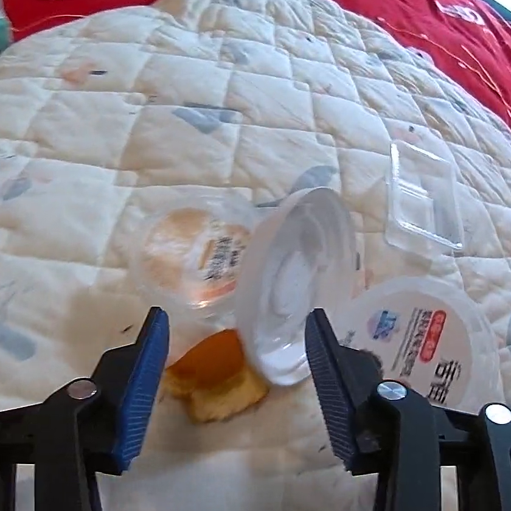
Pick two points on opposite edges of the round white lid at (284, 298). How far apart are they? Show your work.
True span: about 9.0 cm
Edges: (250, 364), (338, 195)
Span in pixels = sqrt((338 - 250)^2 + (364 - 195)^2) = 191 px
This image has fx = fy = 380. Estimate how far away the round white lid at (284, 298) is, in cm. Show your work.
Depth = focal length * true span / span in pixels = 380 * 9.0 / 191 = 17.9 cm
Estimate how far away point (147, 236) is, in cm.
17.8
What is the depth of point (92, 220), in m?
0.21
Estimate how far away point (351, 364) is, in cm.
8.5
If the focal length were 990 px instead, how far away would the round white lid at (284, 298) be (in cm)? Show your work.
Depth = focal length * true span / span in pixels = 990 * 9.0 / 191 = 46.6 cm
